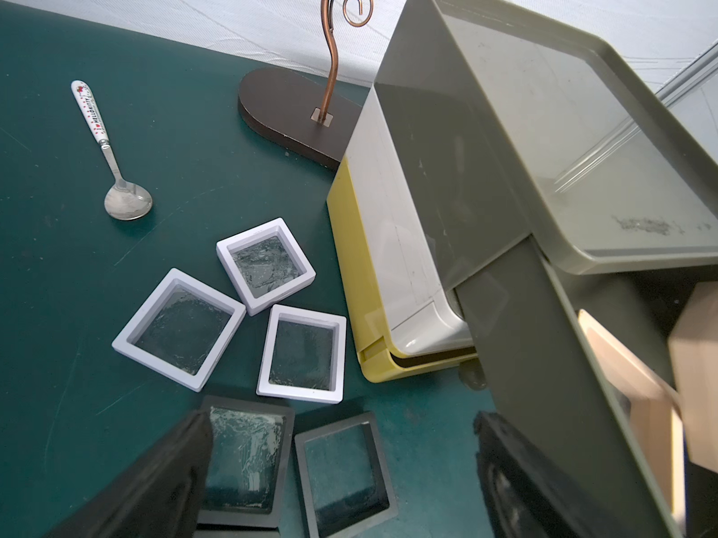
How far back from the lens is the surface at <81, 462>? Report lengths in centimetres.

Somewhere near 18.8 centimetres.

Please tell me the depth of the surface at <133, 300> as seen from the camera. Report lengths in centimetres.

Roughly 23.7 centimetres from the viewpoint.

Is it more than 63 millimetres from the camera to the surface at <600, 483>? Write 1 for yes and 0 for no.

1

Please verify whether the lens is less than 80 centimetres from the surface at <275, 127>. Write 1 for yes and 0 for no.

1

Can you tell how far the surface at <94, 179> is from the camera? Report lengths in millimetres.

It's about 264 millimetres away.

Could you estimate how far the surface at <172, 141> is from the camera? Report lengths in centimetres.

Somewhere near 31.1 centimetres.

